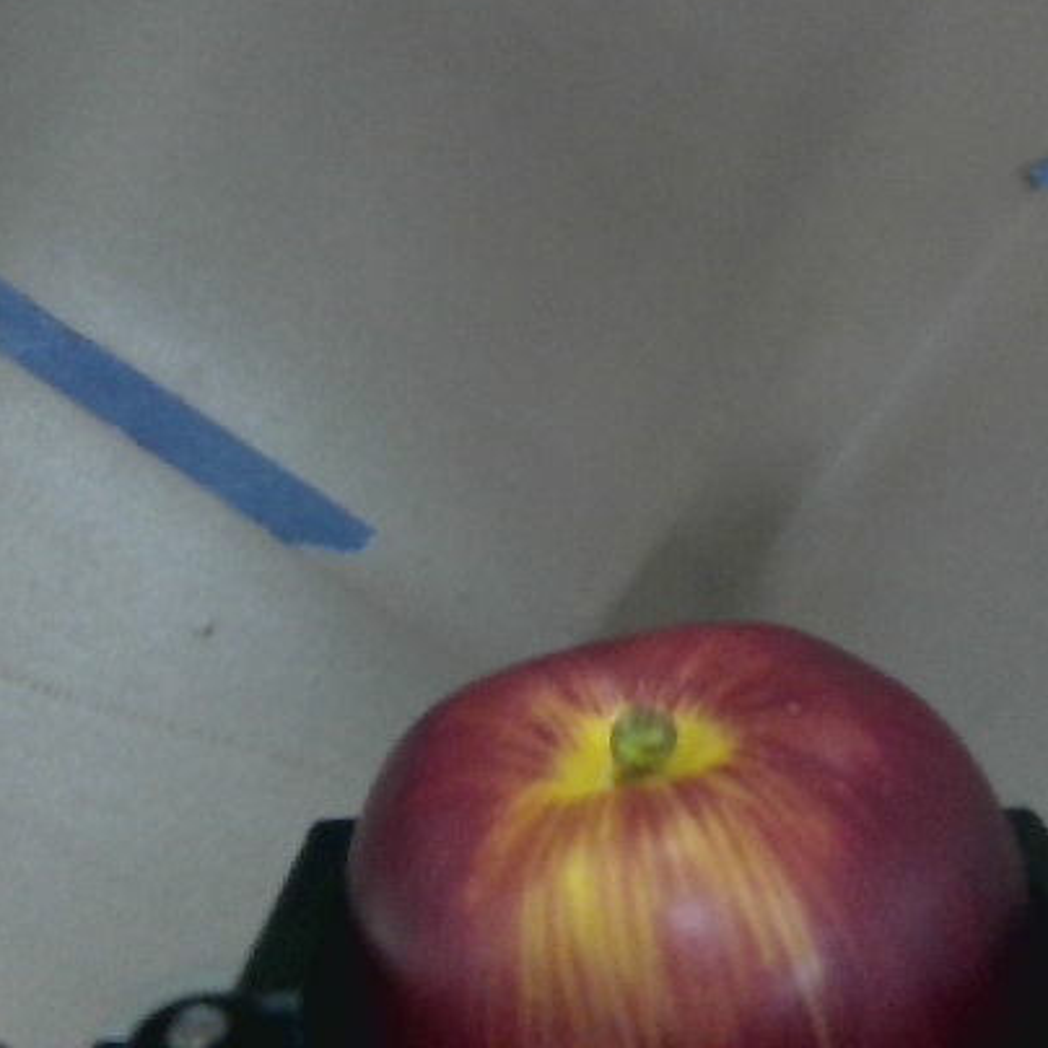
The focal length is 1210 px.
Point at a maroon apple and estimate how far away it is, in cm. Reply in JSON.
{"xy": [696, 833], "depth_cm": 11.9}
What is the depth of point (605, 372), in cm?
17.6
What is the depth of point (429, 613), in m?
0.19
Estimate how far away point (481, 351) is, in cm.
17.8
